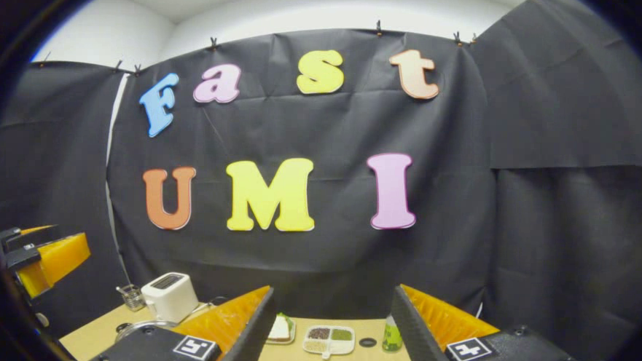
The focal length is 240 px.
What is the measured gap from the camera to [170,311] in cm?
57.3

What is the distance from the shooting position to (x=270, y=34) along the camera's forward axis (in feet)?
3.08

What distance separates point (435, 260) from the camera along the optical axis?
81.3 cm

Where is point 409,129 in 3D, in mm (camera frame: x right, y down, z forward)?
(346, -236, 863)

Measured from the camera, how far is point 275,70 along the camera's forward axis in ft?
3.06

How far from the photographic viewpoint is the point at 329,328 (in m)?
0.64

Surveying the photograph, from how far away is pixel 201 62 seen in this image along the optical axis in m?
0.93

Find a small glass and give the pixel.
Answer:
(130, 295)

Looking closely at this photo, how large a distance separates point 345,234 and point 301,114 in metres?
0.57

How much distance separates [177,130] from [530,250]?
1.54 m

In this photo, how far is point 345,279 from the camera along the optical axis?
847mm

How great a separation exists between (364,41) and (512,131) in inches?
30.74

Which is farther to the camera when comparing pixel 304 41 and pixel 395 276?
pixel 304 41

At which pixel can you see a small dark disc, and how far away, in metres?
[367, 342], 0.560 metres

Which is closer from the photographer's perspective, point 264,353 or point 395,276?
point 264,353

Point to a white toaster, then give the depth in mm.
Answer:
(170, 295), 611 mm

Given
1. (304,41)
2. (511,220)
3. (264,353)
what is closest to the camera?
(264,353)

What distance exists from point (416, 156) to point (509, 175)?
0.40 meters

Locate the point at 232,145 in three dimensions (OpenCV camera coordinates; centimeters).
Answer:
(-37.1, -17.3, 92.7)

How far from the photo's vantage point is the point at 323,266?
85.7 cm
